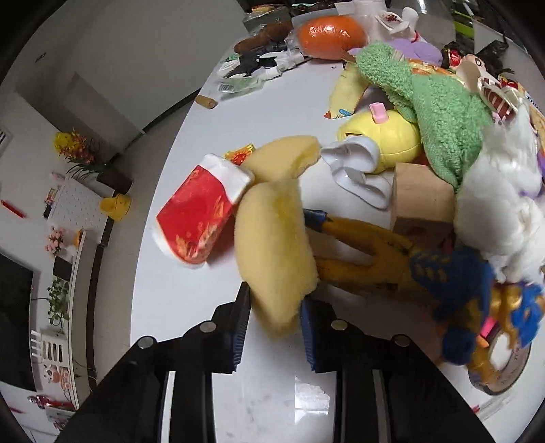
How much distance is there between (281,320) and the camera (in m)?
0.099

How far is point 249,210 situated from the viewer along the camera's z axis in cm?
10.2

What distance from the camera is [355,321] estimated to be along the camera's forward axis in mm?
107

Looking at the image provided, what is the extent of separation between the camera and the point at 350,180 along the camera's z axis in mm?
135

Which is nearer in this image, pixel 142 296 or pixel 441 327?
pixel 441 327

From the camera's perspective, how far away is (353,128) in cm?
11.4

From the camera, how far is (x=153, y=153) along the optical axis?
2.126 metres

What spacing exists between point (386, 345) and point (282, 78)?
341mm

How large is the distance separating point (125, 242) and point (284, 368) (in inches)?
80.43

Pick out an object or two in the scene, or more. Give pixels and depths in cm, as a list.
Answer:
- folded yellow sponge (275, 245): 9.6 cm
- crushed red cup (197, 218): 12.9 cm

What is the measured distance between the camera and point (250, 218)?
0.101 m

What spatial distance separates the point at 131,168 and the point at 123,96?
125.8cm

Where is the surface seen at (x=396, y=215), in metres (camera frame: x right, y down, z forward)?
(0.062, -0.011, 0.092)

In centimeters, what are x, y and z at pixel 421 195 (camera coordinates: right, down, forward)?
(7.4, -2.0, 8.5)

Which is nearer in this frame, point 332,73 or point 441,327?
point 441,327

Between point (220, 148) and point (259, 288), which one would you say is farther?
point (220, 148)

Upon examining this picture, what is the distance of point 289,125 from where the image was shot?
7.69 inches

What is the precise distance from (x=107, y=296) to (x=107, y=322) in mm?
253
